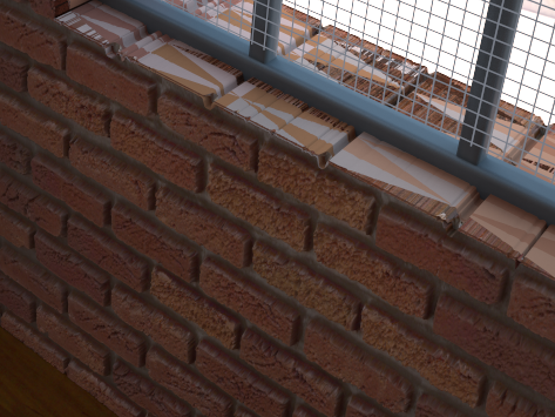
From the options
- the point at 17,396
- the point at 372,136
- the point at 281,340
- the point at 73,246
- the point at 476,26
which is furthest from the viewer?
the point at 476,26

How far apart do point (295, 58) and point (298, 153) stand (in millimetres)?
181

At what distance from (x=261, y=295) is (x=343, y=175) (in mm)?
263

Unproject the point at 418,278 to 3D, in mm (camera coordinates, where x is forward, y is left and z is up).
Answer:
(1245, -163, -78)

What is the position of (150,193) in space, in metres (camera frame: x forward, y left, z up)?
(1.47, 0.18, 0.02)

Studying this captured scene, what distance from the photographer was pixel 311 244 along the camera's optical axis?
1331mm

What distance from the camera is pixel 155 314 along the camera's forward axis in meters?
1.61

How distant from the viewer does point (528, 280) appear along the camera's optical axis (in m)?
1.14

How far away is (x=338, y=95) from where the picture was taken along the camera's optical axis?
129 cm

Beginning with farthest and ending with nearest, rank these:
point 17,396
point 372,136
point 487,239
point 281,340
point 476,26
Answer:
point 476,26
point 17,396
point 281,340
point 372,136
point 487,239

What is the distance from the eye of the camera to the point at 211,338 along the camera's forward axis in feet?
5.11

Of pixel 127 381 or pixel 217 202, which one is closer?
pixel 217 202

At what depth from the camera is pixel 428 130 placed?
1248 millimetres

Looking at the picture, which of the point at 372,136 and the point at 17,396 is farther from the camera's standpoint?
the point at 17,396

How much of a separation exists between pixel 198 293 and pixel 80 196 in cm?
23

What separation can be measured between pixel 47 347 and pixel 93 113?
0.55m

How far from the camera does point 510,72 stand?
16.6 feet

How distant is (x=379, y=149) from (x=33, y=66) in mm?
562

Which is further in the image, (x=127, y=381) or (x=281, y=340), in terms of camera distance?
(x=127, y=381)

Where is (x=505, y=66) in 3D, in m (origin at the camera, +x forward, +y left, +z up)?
(1.13, -0.25, 0.15)

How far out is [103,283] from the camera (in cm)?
166

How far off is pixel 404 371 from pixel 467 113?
0.35m

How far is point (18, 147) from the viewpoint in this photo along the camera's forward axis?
5.36 ft
